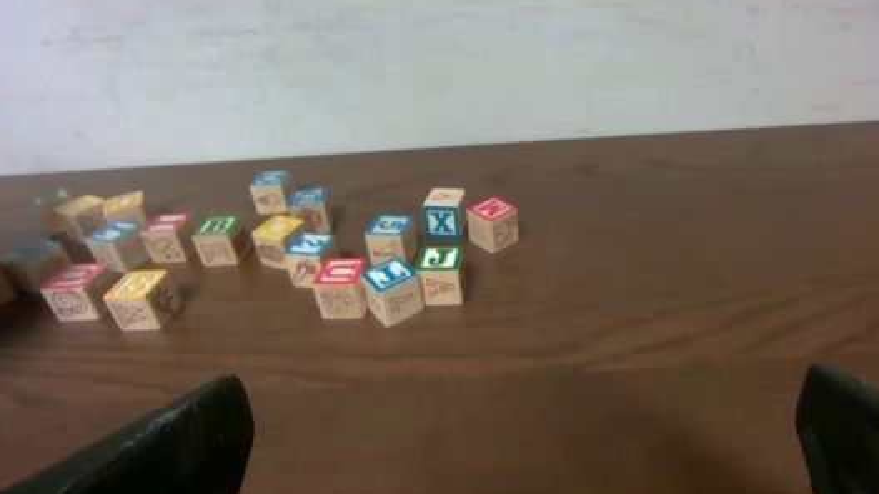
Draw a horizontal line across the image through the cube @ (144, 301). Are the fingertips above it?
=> No
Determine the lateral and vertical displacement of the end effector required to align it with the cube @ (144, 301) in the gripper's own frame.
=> Left by 25.0 centimetres, down by 12.4 centimetres
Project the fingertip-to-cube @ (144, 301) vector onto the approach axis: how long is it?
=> Roughly 23.2 centimetres
